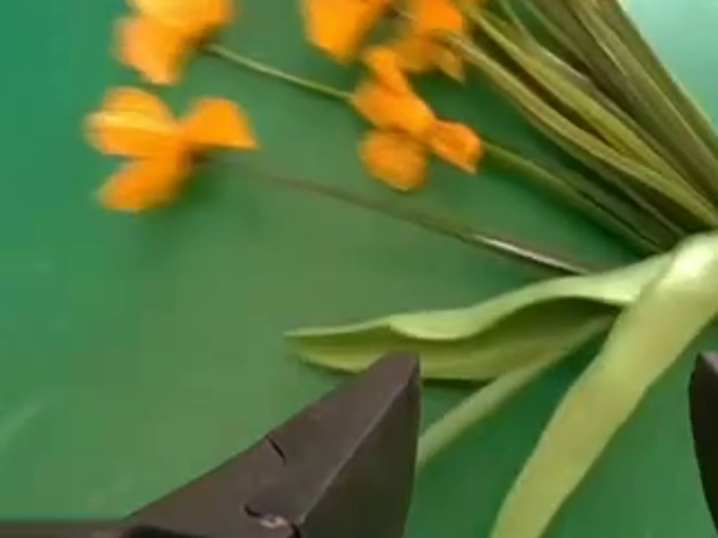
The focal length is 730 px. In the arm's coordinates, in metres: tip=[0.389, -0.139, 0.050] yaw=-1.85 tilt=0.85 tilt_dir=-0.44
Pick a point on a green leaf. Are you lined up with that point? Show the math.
Green leaf: at (712, 264)
Going straight down, the gripper lands at: (462, 470)
Gap right in the image ≈ 0.052 m
Gap up in the image ≈ 0.042 m
Image right, in the arm's axes = (cos(yaw), sin(yaw)) = (cos(-1.85), sin(-1.85)) = (-0.276, -0.961)
Image up, in the arm's axes = (-sin(yaw), cos(yaw)) = (0.961, -0.276)
Move = gap right × image right + gap up × image up = 0.052 × (-0.276, -0.961) + 0.042 × (0.961, -0.276) = (0.026, -0.062) m
Target = tip + move = (0.389, -0.139) + (0.026, -0.062) = (0.415, -0.201) m
Distance to move = √(0.026² + (-0.062)²) = 0.067 m
Lined up (within 0.02 m)? 0.067 ≥ 0.02, so no
